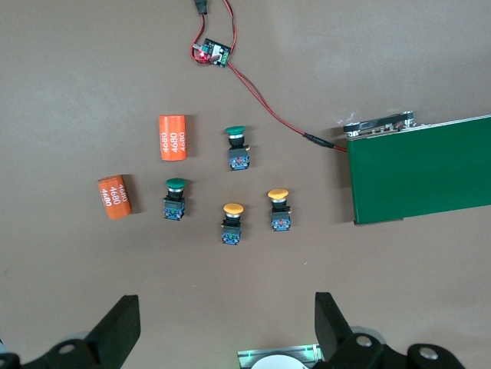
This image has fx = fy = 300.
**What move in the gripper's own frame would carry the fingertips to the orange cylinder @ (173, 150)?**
Left by 12.7 cm, up by 9.7 cm and forward by 38.6 cm

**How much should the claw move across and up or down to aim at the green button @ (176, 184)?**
Left by 12.8 cm and up by 3.3 cm

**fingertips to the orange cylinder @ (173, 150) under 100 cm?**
Yes

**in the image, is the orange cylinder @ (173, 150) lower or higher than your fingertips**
Higher

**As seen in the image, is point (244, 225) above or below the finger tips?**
Above

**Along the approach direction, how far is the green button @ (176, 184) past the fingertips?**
41.4 cm

